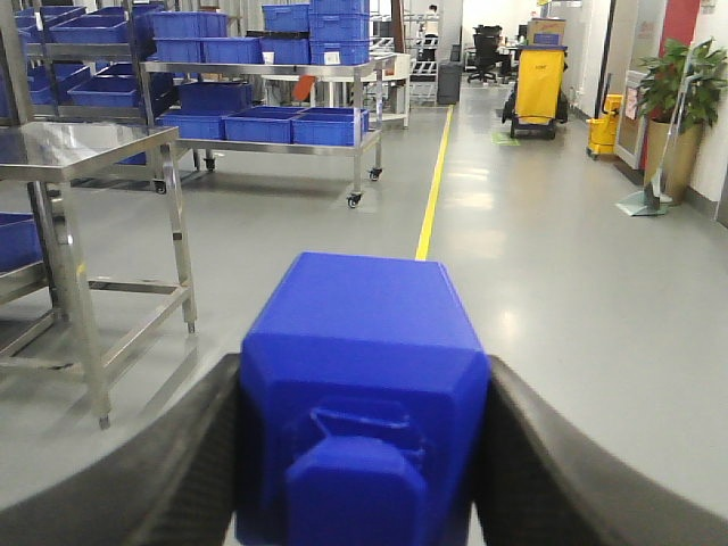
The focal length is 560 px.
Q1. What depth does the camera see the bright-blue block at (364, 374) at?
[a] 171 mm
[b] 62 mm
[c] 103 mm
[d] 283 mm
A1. c

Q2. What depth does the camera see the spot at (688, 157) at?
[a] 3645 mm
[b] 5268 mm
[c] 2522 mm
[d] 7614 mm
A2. a

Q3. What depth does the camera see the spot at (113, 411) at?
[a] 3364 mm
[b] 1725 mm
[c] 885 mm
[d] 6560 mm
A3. b

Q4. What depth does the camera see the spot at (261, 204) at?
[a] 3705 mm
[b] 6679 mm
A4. a

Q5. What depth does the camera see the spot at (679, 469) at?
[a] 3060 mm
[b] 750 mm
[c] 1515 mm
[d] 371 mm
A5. c

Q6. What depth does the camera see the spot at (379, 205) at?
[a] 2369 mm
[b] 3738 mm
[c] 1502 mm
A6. b

